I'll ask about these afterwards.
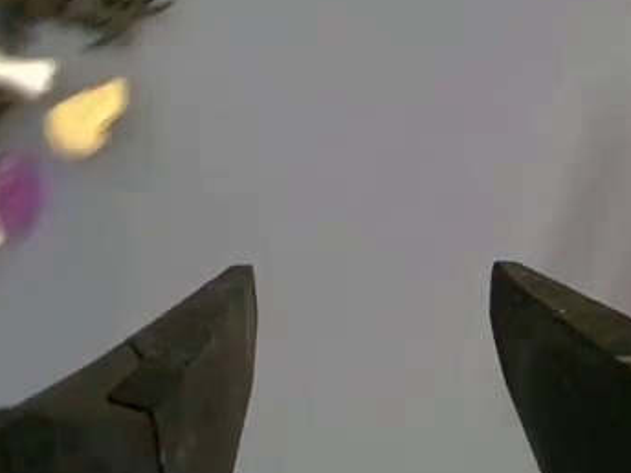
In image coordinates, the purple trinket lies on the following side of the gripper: left.
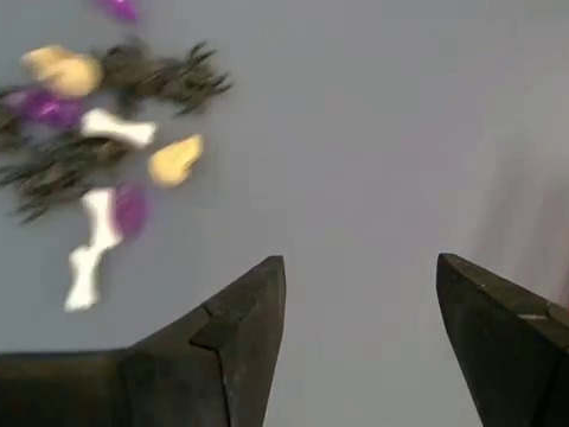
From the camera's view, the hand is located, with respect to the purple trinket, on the right.
